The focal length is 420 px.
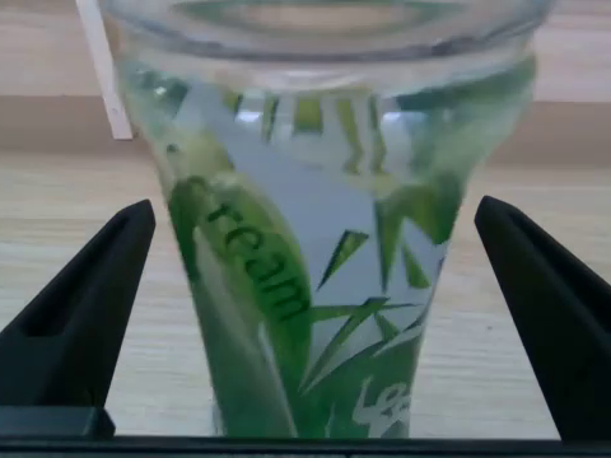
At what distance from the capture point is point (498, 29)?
0.395 m

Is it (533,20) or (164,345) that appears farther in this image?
(533,20)

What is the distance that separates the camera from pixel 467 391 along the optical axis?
0.623 feet

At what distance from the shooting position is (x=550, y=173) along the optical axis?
326 mm

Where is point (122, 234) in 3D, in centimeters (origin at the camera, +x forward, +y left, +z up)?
(10.5, 4.7, -0.1)

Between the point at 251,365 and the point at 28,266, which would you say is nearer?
the point at 251,365

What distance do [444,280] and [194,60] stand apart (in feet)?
1.093

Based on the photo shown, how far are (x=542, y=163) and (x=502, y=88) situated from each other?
0.124 meters

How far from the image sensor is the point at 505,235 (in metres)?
0.108

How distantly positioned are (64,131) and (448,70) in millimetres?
383

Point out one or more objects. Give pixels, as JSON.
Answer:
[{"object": "green bottle", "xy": [326, 255]}]

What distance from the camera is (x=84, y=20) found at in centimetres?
32.2

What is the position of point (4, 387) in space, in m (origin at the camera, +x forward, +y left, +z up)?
(0.064, 0.048, -0.025)

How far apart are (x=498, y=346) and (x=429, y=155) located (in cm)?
17.6

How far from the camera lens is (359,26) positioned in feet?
1.315

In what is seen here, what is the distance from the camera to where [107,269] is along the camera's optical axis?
0.306ft

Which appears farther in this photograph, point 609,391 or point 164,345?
point 164,345

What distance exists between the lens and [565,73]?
1.360ft
